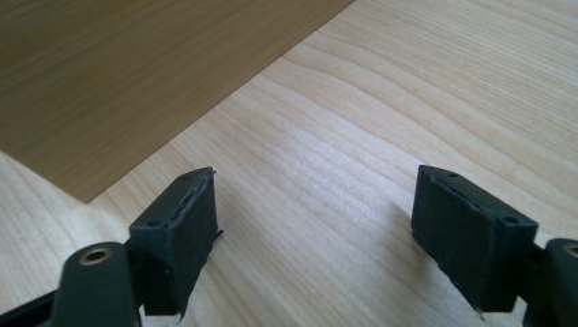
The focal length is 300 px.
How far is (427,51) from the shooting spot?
0.149 m

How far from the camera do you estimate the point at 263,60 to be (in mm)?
139

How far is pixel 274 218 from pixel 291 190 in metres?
0.013

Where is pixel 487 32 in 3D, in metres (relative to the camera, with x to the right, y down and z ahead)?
(0.106, -0.070, 0.157)

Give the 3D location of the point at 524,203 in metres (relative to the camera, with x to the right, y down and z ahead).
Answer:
(0.086, 0.015, 0.107)

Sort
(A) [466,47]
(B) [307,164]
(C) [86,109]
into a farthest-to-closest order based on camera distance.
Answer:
(A) [466,47] > (B) [307,164] > (C) [86,109]

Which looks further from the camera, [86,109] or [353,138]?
[353,138]

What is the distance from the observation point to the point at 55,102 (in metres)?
0.080

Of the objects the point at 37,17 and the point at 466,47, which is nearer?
the point at 37,17

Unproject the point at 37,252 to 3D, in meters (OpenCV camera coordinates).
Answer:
(-0.085, 0.030, 0.099)

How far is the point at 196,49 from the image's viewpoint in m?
0.106

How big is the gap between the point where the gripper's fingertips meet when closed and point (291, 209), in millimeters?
14

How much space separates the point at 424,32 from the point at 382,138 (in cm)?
7.7

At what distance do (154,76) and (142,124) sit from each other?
1.9 centimetres

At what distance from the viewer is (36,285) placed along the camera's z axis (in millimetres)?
94

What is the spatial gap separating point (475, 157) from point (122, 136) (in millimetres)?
134

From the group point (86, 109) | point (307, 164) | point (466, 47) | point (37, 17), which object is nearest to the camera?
point (37, 17)

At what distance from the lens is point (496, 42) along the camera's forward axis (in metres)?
0.152

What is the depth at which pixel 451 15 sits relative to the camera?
0.538 ft

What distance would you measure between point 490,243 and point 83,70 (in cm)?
10.9

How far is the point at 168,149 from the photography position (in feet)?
0.396

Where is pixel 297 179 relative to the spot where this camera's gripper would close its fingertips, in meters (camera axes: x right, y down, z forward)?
(-0.005, 0.000, 0.001)

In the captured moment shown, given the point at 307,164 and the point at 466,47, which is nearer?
the point at 307,164

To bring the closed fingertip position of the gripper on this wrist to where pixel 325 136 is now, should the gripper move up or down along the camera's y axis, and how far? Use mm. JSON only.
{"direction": "up", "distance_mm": 17}

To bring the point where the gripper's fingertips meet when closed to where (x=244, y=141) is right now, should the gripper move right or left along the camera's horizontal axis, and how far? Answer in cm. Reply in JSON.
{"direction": "left", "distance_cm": 2.7}

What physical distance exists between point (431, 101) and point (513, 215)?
0.083m

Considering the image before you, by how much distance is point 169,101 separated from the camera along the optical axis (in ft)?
0.362
